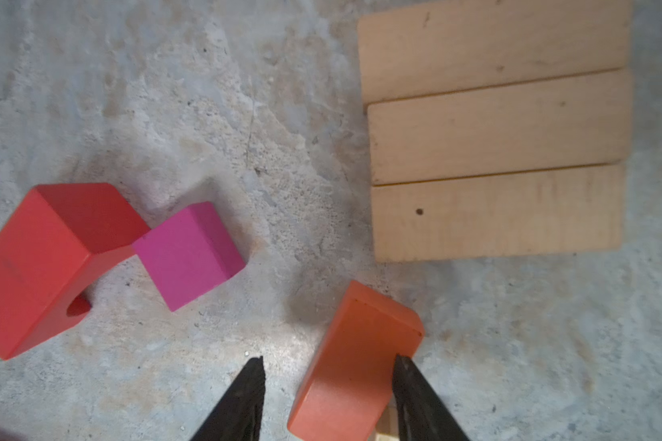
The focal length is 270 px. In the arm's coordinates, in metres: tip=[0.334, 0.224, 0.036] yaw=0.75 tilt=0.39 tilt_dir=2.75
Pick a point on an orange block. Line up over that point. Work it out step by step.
Orange block: at (377, 329)
Going straight down, the gripper lands at: (327, 362)
Offset right in the picture: about 0.019 m
Offset up in the picture: about 0.013 m
Picture right, in the arm's axes = (cos(yaw), sin(yaw)) = (cos(0.75), sin(0.75)) = (0.732, 0.682)
Picture up, in the arm's axes = (-sin(yaw), cos(yaw)) = (-0.682, 0.732)
Move = offset right * picture right + offset up * picture up = 0.019 * (0.732, 0.682) + 0.013 * (-0.682, 0.732) = (0.005, 0.022) m
Target = tip + move = (0.334, 0.224) + (0.005, 0.022) = (0.339, 0.246) m
Distance to move = sqrt(0.005^2 + 0.022^2) = 0.023 m
Already lined up (within 0.02 m)? 0.023 >= 0.02, so no
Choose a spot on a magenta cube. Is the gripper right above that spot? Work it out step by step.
Magenta cube: at (187, 253)
Going straight down, the gripper lands at: (327, 362)
Offset right in the picture: about -0.052 m
Offset up in the picture: about 0.037 m
Picture right, in the arm's axes = (cos(yaw), sin(yaw)) = (cos(0.75), sin(0.75)) = (0.732, 0.682)
Picture up, in the arm's axes = (-sin(yaw), cos(yaw)) = (-0.682, 0.732)
Move = offset right * picture right + offset up * picture up = -0.052 * (0.732, 0.682) + 0.037 * (-0.682, 0.732) = (-0.063, -0.008) m
Target = tip + move = (0.334, 0.224) + (-0.063, -0.008) = (0.271, 0.216) m
Distance to move = sqrt((-0.063)^2 + (-0.008)^2) = 0.064 m
Lined up (within 0.02 m)? 0.064 >= 0.02, so no
